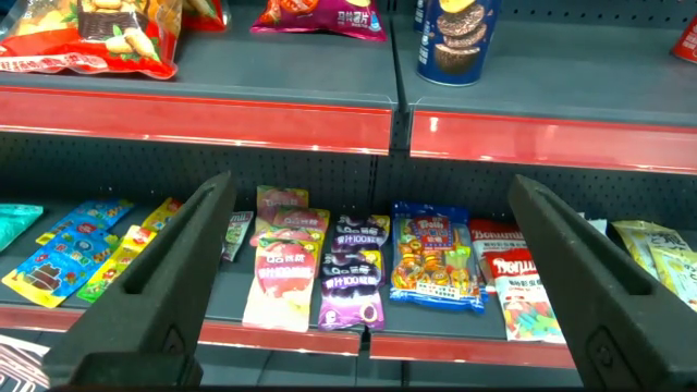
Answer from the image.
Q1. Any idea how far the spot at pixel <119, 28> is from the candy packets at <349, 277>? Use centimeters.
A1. It's about 48.9 centimeters.

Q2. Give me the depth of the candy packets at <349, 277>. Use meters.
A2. 0.647 meters or so.

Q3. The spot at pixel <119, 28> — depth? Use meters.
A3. 0.320 meters.

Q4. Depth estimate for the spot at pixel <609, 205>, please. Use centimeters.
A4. Somewhere near 77.2 centimeters.

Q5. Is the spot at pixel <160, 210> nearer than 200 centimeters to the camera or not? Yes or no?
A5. Yes

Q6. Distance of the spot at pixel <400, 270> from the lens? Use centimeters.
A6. Roughly 64.1 centimeters.

